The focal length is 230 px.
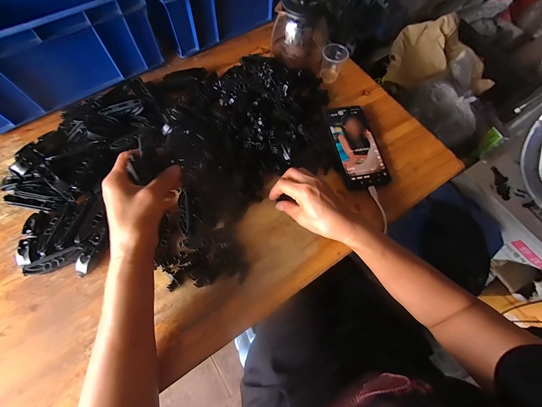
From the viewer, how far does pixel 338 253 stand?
0.332m

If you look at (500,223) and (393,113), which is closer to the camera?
(393,113)

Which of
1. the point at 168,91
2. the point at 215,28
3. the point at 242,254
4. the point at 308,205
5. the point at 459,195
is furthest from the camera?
the point at 459,195

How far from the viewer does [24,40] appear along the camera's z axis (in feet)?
1.075

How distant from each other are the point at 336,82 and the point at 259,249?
386 mm

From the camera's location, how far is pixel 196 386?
2.917 ft

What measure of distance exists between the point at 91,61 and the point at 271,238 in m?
0.449

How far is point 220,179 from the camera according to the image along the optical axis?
1.150 ft

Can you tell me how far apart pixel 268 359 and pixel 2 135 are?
1.942ft

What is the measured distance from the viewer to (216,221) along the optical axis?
0.339 m

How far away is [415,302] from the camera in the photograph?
305 millimetres

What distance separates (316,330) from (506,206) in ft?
2.213

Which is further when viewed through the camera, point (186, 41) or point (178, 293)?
point (186, 41)

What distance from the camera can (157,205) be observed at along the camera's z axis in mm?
247

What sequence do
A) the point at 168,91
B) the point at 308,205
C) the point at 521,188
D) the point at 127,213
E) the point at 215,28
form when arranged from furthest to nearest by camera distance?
the point at 521,188 > the point at 215,28 > the point at 168,91 > the point at 308,205 > the point at 127,213

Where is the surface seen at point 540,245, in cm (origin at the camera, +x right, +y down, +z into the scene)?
(71.6, 11.3, 60.8)

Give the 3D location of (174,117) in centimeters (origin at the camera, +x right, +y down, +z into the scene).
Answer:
(-15.8, -14.0, 37.1)

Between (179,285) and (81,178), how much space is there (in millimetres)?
213

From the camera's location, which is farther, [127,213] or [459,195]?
[459,195]

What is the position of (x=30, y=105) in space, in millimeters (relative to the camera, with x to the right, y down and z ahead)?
(-404, -163, 381)

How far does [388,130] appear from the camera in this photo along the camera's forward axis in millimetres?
441

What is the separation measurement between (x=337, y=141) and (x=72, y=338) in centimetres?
47.1

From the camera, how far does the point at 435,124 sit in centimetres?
69.2
